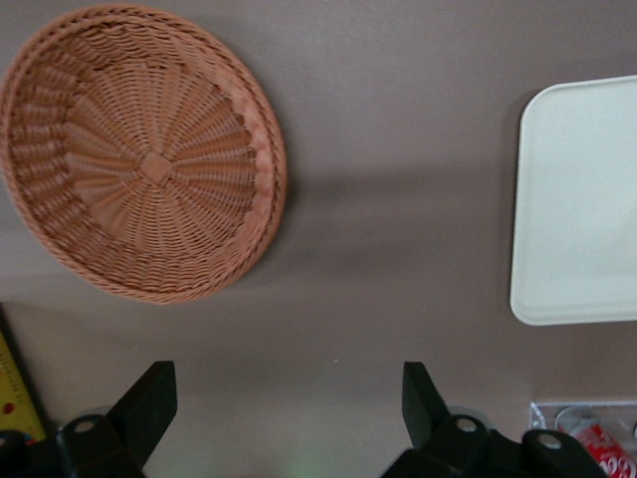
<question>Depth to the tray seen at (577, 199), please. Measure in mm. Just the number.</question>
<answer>413</answer>
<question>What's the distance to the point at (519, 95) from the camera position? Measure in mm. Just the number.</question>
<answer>386</answer>
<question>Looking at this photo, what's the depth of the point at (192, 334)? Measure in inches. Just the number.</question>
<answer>20.2</answer>
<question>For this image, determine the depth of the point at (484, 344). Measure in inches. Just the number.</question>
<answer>19.0</answer>
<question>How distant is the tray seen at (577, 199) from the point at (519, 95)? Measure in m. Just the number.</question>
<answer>0.131</answer>
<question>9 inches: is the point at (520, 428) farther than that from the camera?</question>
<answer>Yes.</answer>
